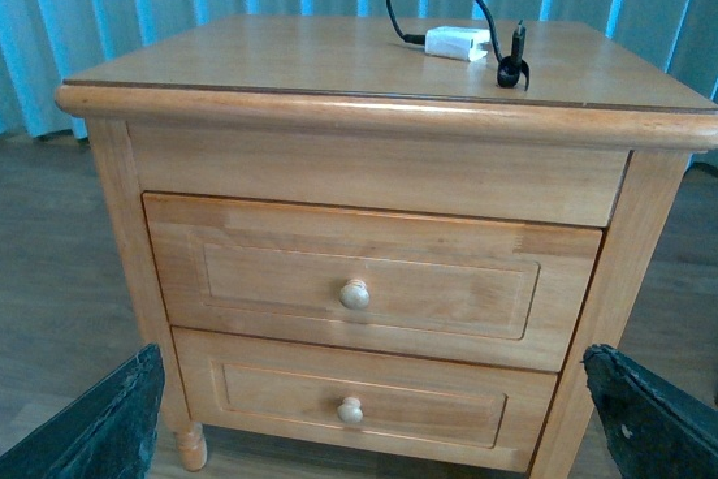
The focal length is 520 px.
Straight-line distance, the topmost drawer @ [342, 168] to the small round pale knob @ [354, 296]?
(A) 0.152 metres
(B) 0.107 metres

B

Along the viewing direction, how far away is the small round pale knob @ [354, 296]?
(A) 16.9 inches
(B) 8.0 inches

A

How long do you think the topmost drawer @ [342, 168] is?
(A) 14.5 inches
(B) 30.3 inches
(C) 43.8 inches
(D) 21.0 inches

A

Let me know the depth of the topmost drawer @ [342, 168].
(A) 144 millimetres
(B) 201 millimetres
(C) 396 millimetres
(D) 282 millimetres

C

